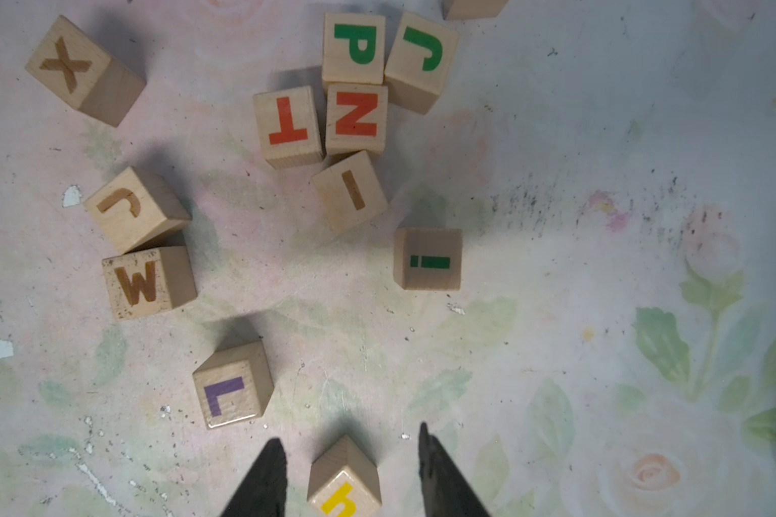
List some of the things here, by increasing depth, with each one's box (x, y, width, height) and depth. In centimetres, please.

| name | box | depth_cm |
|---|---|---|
| wooden letter block | [26, 15, 119, 112] | 16.3 |
| wooden letter block | [322, 13, 63, 77] | 16.4 |
| wooden letter block | [384, 12, 75, 102] | 16.5 |
| wooden letter block | [325, 83, 63, 75] | 16.7 |
| wooden letter block | [253, 85, 71, 84] | 16.7 |
| wooden letter block | [84, 167, 107, 87] | 16.7 |
| wooden letter block | [312, 151, 76, 83] | 16.9 |
| wooden letter block | [102, 246, 95, 74] | 16.9 |
| wooden letter block | [394, 228, 68, 63] | 17.2 |
| wooden letter block | [193, 341, 81, 88] | 17.4 |

